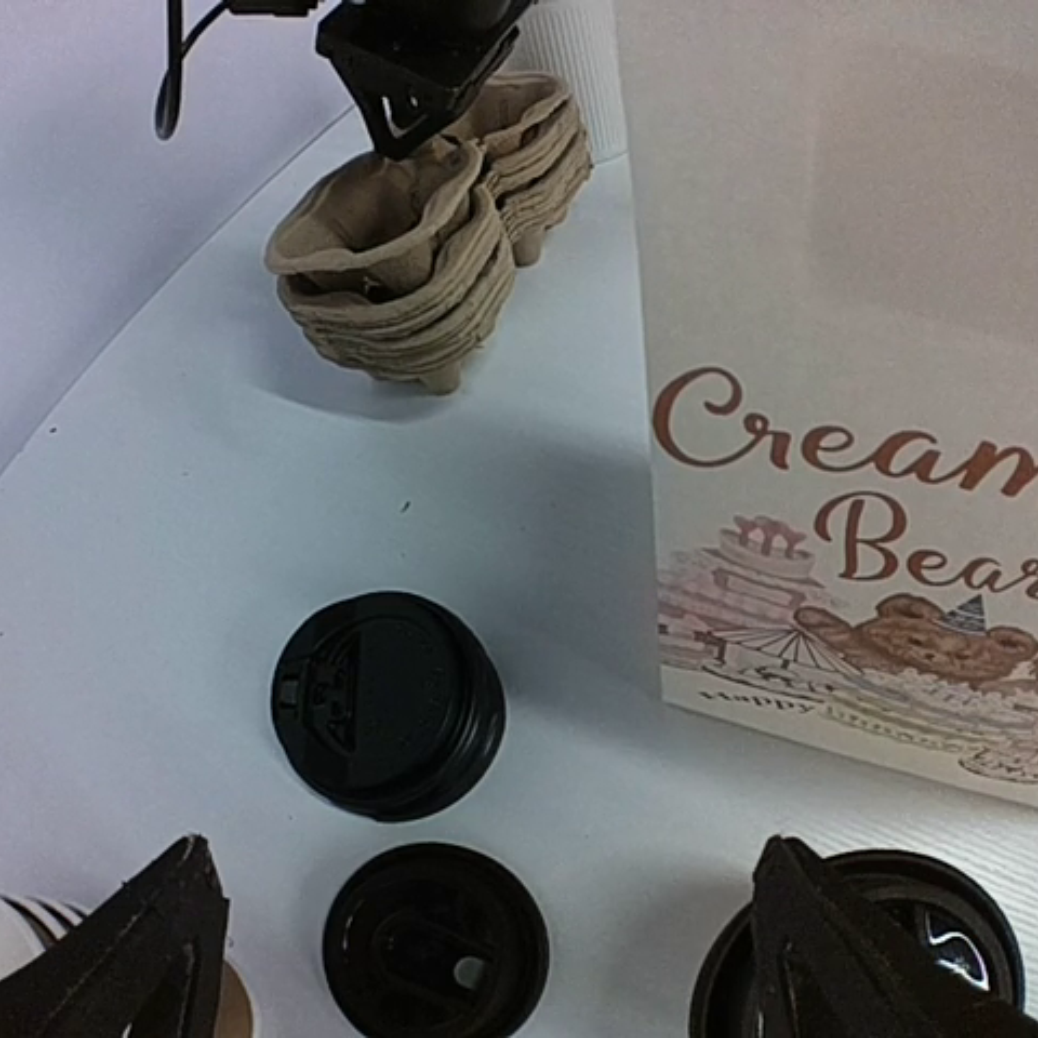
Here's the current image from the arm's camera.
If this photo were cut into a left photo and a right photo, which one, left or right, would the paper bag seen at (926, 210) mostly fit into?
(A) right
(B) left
A

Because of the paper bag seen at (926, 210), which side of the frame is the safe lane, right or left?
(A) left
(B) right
A

